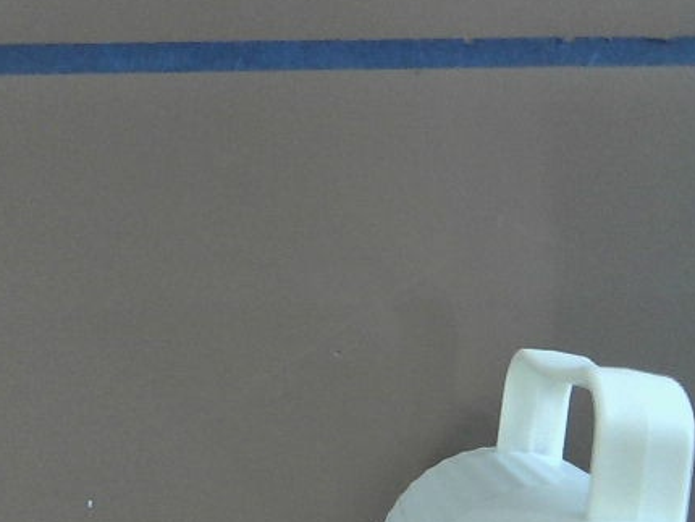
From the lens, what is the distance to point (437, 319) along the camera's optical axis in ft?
0.804

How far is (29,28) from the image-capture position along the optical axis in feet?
0.805

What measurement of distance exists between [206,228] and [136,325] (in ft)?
0.125

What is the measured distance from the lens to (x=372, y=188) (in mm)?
247

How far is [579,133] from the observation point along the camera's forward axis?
0.828 ft

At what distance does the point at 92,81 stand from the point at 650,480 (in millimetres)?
200

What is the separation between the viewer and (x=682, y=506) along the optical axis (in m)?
0.164

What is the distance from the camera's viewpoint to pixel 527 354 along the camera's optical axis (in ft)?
0.784

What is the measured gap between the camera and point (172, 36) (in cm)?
24.8

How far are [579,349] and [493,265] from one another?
4.0 centimetres

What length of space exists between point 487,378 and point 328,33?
0.124 meters

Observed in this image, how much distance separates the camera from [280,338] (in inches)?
9.53

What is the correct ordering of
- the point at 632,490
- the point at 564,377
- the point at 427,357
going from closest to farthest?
1. the point at 632,490
2. the point at 564,377
3. the point at 427,357

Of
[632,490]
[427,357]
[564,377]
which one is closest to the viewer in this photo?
[632,490]

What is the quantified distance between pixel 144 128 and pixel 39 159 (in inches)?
1.37

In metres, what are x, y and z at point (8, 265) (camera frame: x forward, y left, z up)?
(0.239, 0.108, -0.002)

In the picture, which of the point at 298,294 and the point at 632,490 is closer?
the point at 632,490

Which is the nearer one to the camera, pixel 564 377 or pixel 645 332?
pixel 564 377

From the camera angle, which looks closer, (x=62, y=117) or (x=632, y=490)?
(x=632, y=490)

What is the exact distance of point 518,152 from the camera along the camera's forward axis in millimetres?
251

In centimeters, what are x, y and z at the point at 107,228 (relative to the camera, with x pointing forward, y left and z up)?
(24.2, 7.7, 1.0)

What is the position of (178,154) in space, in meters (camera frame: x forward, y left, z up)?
(0.245, 0.055, 0.034)

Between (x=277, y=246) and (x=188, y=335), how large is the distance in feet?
0.133
